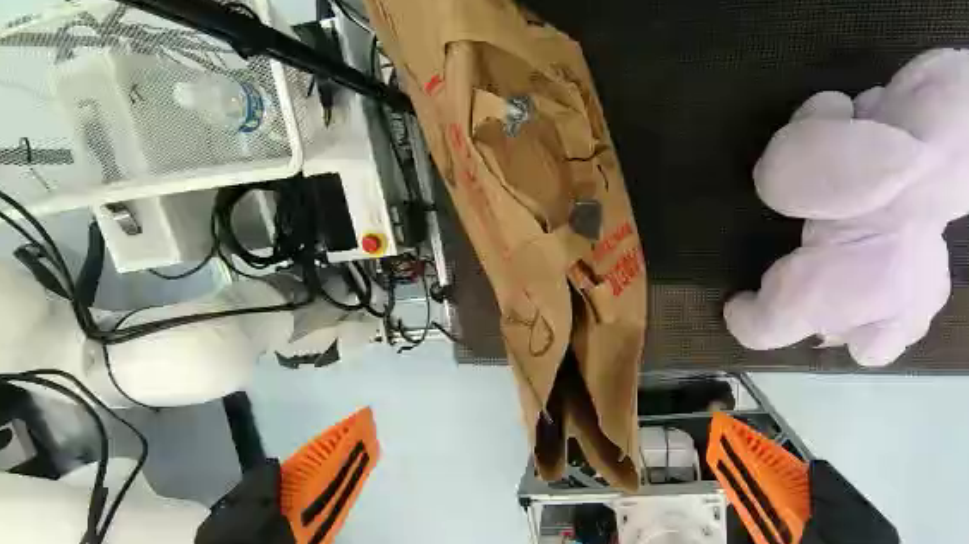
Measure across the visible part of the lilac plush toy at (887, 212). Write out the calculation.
Actual size ≈ 19.1 cm
Endpoints: (785, 125), (948, 265)
Size in pixels = √((948 − 785)² + (265 − 125)²) = 215 px
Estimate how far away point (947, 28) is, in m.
0.391
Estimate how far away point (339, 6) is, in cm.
58.3
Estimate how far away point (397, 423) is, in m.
1.434
